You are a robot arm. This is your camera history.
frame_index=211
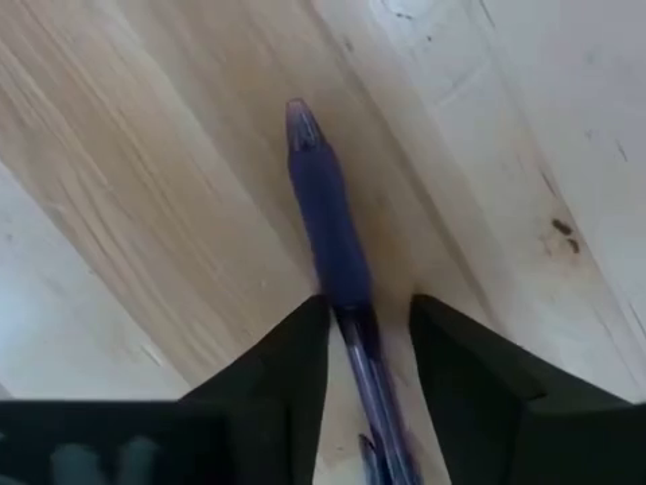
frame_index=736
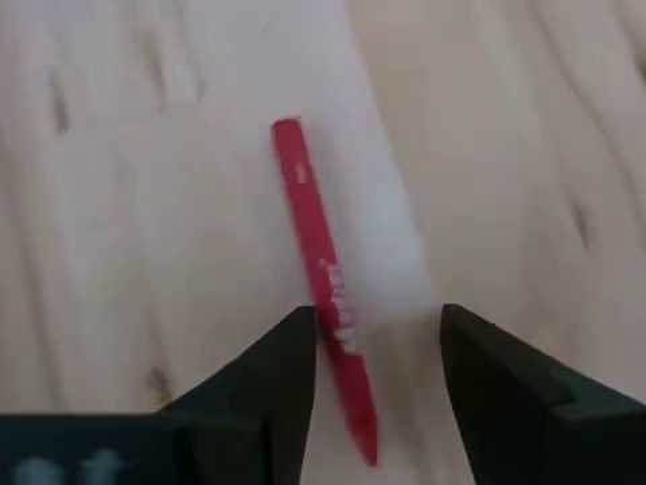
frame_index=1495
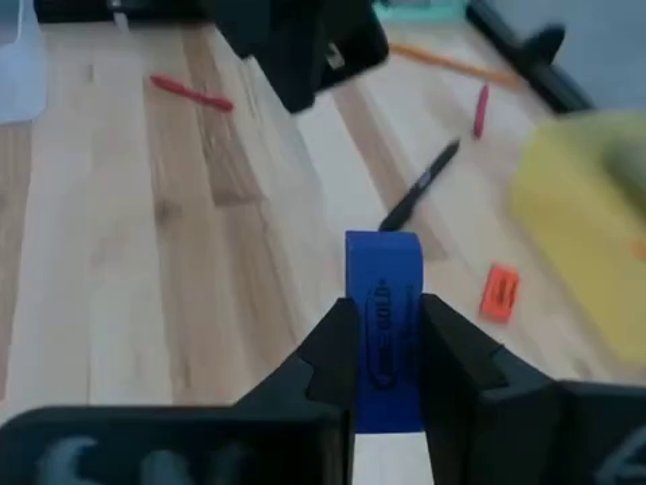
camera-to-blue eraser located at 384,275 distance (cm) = 11
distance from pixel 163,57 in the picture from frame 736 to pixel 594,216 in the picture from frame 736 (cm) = 12
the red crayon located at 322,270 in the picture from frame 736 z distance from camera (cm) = 11
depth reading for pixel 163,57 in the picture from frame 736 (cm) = 12
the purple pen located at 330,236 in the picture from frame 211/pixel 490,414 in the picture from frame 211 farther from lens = purple pen located at 330,236 in the picture from frame 211
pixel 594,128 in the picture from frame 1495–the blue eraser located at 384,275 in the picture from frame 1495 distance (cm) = 33
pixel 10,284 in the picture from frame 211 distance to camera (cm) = 11
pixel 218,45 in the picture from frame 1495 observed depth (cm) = 47
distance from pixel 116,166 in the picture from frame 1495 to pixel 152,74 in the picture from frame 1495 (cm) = 13
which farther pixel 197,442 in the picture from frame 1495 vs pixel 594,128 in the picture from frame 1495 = pixel 594,128 in the picture from frame 1495
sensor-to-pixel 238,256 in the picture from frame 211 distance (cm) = 11
